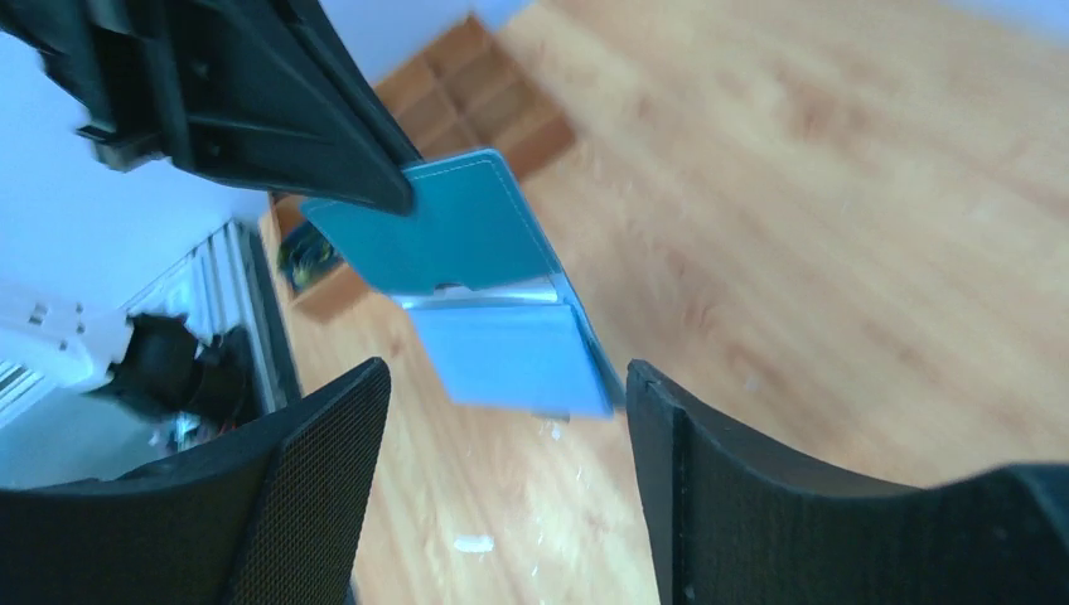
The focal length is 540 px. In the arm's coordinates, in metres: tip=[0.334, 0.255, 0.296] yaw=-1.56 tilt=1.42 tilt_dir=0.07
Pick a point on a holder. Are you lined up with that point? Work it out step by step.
Holder: pixel (492, 303)
Going straight down, the gripper lands at: (671, 525)
Offset right in the image: about -0.032 m
Offset up in the image: about 0.059 m
Image right, in the arm's axes = (cos(yaw), sin(yaw)) = (cos(-1.56), sin(-1.56)) = (0.011, -1.000)
Image up, in the arm's axes = (-sin(yaw), cos(yaw)) = (1.000, 0.011)
Move = offset right * image right + offset up * image up = -0.032 * (0.011, -1.000) + 0.059 * (1.000, 0.011) = (0.059, 0.033) m
New position = tip + move = (0.334, 0.255) + (0.059, 0.033) = (0.393, 0.288) m
Length of the move = sqrt(0.059^2 + 0.033^2) = 0.068 m
Lined up (within 0.02 m)? 0.068 >= 0.02, so no
